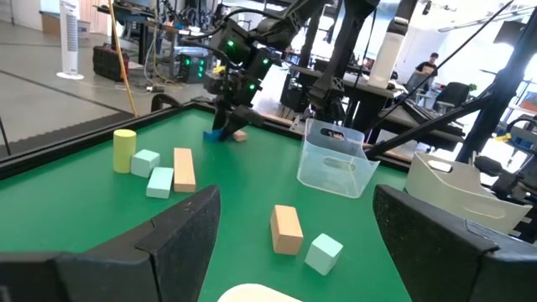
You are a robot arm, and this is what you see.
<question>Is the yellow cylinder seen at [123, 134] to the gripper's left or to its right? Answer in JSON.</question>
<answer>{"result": "left"}</answer>
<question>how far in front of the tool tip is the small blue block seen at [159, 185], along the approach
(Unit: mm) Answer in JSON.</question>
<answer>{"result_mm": 235}</answer>
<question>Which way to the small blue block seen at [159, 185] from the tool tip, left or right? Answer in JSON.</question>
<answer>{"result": "left"}</answer>
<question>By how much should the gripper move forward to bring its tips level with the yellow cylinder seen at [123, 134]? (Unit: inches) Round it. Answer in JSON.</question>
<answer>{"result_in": 11}</answer>
